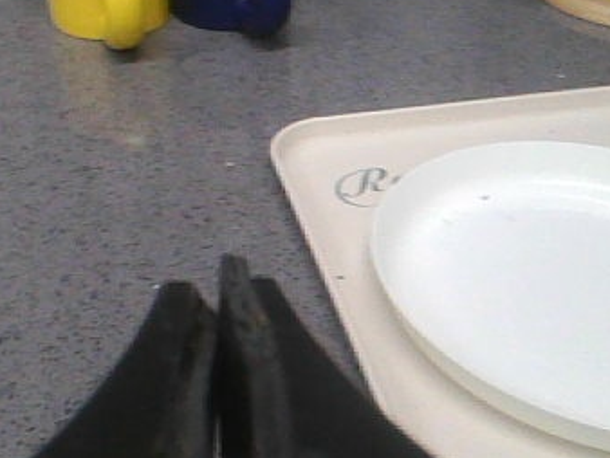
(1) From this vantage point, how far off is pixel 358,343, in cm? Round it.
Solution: 35 centimetres
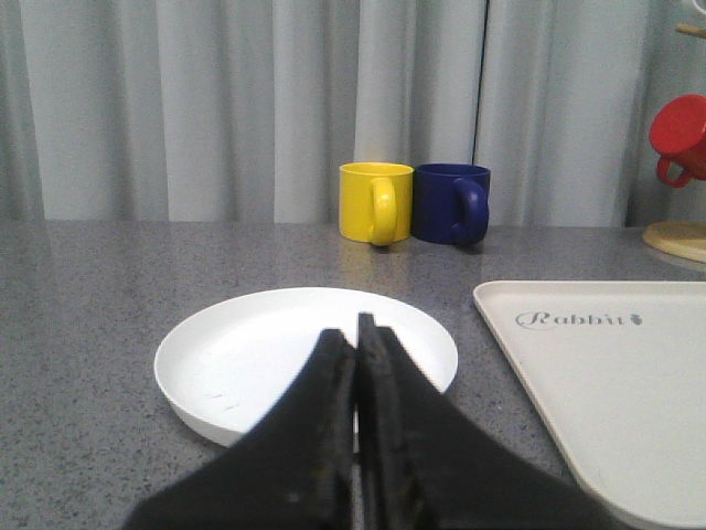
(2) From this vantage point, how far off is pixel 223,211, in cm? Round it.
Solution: 71 centimetres
